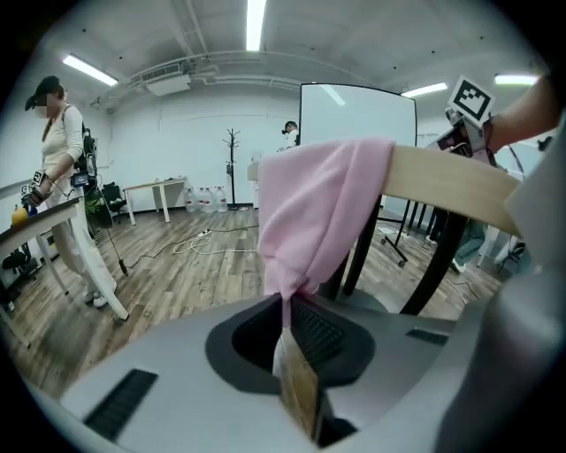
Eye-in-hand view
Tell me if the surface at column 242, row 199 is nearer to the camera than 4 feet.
Nope

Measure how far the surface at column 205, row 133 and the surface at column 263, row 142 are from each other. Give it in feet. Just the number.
4.3

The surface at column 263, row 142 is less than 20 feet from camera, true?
Yep

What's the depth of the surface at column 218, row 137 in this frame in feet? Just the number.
8.0

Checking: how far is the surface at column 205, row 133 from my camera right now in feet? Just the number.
7.7

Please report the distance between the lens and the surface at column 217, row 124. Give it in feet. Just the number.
7.7

